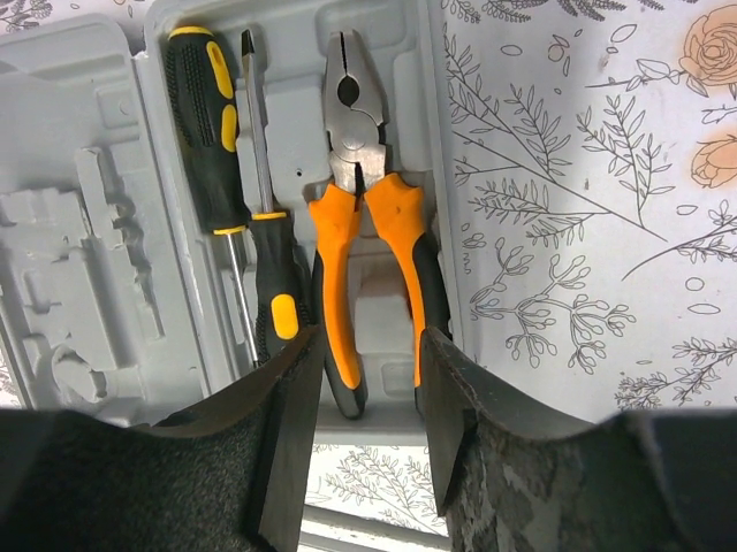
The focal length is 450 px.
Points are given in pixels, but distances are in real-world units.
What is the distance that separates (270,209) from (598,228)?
0.447 ft

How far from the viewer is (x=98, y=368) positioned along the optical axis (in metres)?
0.251

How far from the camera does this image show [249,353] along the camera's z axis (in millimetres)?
225

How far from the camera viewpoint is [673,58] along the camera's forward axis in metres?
0.162

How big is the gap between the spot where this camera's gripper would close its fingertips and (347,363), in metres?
0.053

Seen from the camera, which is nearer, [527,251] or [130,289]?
[527,251]

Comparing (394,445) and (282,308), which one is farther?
(394,445)

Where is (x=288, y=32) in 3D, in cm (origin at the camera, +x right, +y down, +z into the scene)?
(-3.6, -10.7, 19.3)

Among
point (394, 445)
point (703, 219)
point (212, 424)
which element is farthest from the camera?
point (394, 445)

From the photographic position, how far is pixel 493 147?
18.4 cm

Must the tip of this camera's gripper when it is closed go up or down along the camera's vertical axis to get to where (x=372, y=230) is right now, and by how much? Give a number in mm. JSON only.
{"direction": "up", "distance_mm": 40}

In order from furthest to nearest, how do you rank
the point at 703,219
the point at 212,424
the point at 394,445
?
the point at 394,445 → the point at 703,219 → the point at 212,424

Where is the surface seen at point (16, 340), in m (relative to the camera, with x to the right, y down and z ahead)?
(-0.214, 0.036, 0.268)

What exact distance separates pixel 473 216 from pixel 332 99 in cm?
7.5

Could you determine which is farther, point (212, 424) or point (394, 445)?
point (394, 445)

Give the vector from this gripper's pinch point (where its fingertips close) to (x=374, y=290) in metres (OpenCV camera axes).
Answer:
(0.002, -0.015, 0.043)

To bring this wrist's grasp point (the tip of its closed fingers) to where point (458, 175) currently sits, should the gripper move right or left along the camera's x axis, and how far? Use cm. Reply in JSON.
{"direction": "right", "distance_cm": 3.7}

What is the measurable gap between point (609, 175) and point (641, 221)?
22 millimetres

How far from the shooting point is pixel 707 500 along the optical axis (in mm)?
30

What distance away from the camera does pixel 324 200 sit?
18.4 centimetres

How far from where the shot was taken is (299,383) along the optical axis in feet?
0.340

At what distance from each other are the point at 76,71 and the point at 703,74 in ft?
0.882

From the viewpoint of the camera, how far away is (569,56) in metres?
0.170

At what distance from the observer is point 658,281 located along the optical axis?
18.1 centimetres

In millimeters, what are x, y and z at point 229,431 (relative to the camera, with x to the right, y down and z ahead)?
(-20, 21, 63)

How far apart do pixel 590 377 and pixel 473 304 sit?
60mm

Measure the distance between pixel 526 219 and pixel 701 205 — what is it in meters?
0.064
